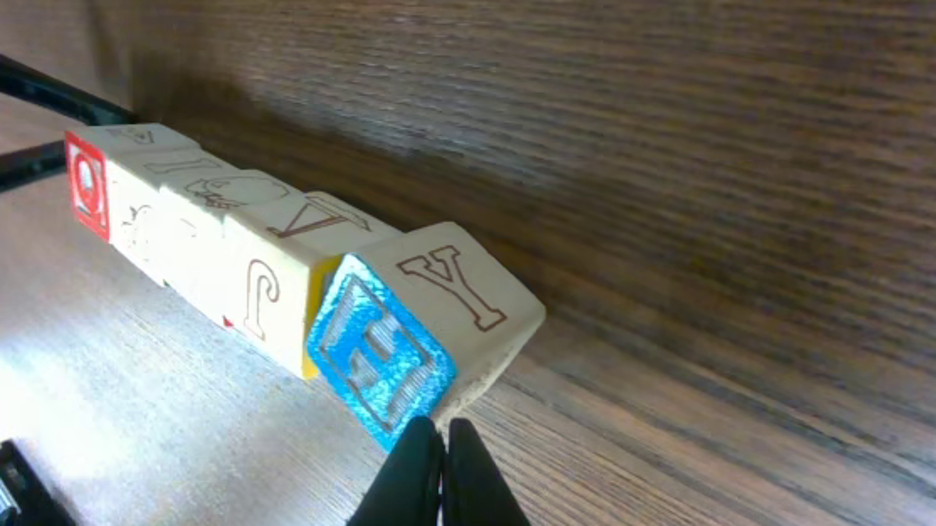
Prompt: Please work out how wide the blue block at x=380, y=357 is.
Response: around 3.0 cm

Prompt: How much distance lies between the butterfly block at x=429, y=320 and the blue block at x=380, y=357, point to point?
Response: around 1.3 cm

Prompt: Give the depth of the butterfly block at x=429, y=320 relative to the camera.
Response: around 9.3 cm

